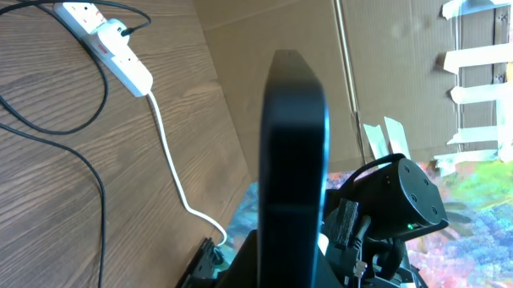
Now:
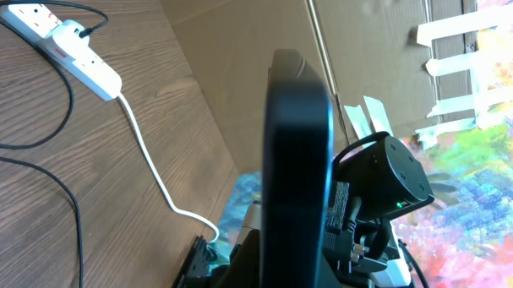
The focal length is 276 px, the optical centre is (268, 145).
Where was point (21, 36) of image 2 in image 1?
[70, 31]
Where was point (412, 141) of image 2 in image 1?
[430, 166]
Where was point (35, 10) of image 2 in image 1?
[85, 8]
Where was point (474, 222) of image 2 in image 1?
[488, 257]
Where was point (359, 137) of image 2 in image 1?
[376, 157]
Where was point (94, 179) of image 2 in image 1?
[117, 170]
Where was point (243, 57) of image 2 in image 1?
[269, 67]
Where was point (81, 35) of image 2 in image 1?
[123, 34]
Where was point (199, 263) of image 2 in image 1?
[206, 265]
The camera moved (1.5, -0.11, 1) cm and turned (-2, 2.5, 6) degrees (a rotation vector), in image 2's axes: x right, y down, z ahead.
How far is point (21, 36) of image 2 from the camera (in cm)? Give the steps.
Match in image 1: (70, 31)
Lens distortion: small
Corrected for the turn = (70, 31) rotated by (2, -2.5, -6) degrees = (36, 39)
Shift in x = 36 - 21 = 15 px
Pixels from centre = 36 - 268 = -232 px
Depth = (focal length × move right - pixels from centre × move ahead) / shift = (276 × 1.5 - (-232) × 1) / 15 = (414 - (-232)) / 15 = 646 / 15 = 43.1 cm
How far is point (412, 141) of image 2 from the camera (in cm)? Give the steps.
Match in image 1: (430, 166)
Lens distortion: small
Corrected for the turn = (430, 166) rotated by (2, -2.5, -6) degrees = (415, 140)
Shift in x = 415 - 412 = 3 px, too small to triangulate
Estimated depth ≈ 96.5 cm
